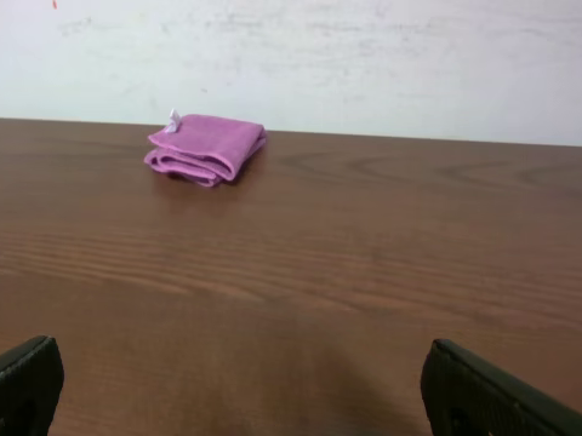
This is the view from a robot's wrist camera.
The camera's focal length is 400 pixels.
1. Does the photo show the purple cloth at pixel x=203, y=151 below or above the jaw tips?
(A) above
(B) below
(A) above
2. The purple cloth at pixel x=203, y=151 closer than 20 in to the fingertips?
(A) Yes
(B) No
(A) Yes
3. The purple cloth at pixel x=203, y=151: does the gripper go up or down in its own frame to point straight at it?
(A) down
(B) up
(A) down
